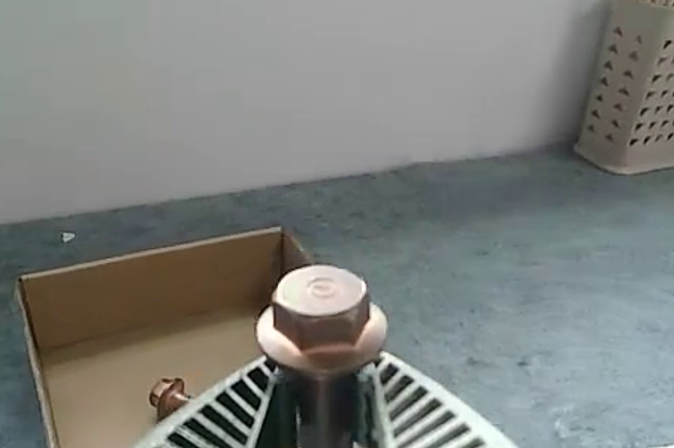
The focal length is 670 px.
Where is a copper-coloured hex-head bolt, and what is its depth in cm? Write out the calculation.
Location: (166, 394)
Opposite edges: (151, 404), (185, 389)
Span in pixels = √((185 − 151)² + (404 − 389)²) = 37 px
Physical span ≈ 1.8 cm
Distance from the camera = focal length × physical span ÷ span in pixels = 670 × 1.8 ÷ 37 = 32.6 cm
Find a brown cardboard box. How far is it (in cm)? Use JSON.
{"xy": [117, 324], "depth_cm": 39.1}
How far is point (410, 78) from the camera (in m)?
0.568
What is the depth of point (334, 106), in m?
0.552
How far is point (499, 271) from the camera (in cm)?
49.3
